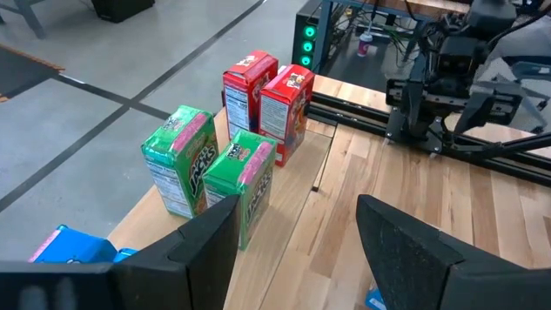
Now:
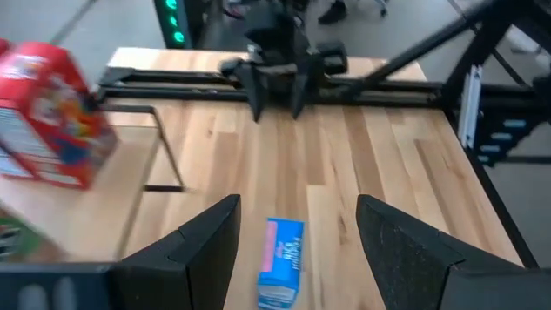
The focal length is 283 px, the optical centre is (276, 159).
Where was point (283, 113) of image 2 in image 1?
[410, 155]
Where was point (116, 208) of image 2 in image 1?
[299, 185]
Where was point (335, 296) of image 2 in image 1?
out of view
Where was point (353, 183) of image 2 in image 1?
[469, 235]
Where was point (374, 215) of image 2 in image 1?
on the gripper
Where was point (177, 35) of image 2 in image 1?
[304, 59]
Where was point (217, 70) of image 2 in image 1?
[359, 102]
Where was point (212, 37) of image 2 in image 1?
[336, 68]
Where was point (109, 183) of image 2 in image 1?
[295, 167]
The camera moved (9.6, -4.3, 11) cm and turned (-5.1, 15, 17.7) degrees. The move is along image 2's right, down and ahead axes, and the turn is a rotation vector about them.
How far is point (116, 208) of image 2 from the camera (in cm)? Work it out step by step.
In image 1: (299, 185)
Lens distortion: small
Without the rotation = (299, 185) rotated by (5.1, -15, -17.7) degrees = (229, 163)
Disparity in x = 229 − 116 = 113 px
Pixels from centre = 229 − 276 = -47 px
Depth = (focal length × move right − pixels from centre × move ahead) / disparity = (283 × 9.6 − (-47) × 11) / 113 = (2716.8 − (-517)) / 113 = 3233.8 / 113 = 28.6 cm
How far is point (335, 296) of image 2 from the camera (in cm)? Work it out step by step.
In image 1: out of view, so can't triangulate
Depth by eye ≈ 37.9 cm
